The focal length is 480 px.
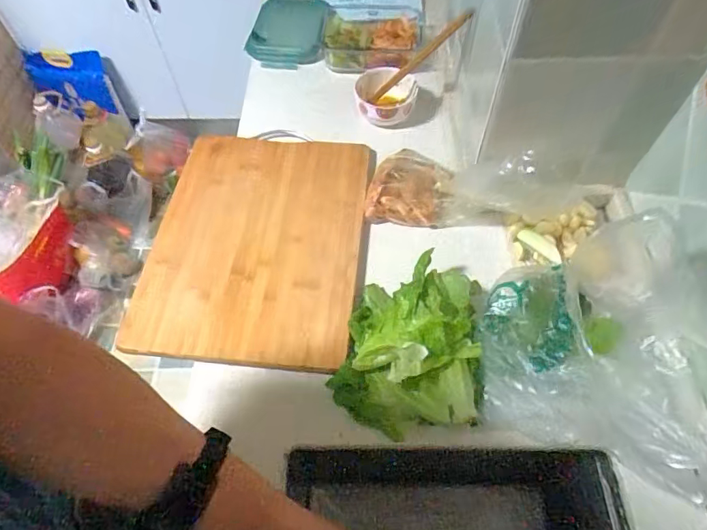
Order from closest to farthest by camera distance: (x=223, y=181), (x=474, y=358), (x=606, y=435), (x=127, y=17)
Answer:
(x=606, y=435) < (x=474, y=358) < (x=223, y=181) < (x=127, y=17)

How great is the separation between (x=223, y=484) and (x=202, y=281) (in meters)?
0.311

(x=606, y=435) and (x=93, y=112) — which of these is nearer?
(x=606, y=435)

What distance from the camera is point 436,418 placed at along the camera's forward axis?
552 mm

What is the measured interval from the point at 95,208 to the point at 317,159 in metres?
1.226

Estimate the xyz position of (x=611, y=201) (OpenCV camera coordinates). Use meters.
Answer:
(0.387, -0.094, 0.715)

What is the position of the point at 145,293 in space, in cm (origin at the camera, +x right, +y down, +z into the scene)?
(-28.1, 3.8, 64.5)

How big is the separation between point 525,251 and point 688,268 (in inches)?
7.73

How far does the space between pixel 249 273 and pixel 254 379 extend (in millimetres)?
147

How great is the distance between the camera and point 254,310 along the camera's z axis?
63.2cm

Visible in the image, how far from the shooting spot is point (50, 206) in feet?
4.838

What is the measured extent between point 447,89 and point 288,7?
440mm

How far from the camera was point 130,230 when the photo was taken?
1.706 metres

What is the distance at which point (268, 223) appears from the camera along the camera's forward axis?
70.8 cm

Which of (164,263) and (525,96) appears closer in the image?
(525,96)

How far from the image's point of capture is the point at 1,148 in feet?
4.669

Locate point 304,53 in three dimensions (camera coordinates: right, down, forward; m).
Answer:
(-0.096, -0.416, 0.939)

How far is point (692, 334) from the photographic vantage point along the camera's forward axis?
536mm

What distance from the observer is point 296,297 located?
2.091 feet

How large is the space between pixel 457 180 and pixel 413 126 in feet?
0.794

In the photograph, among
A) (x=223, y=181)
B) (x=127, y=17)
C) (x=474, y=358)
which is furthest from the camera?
(x=127, y=17)

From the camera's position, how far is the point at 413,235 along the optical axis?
0.708m

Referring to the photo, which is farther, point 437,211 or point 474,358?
point 437,211
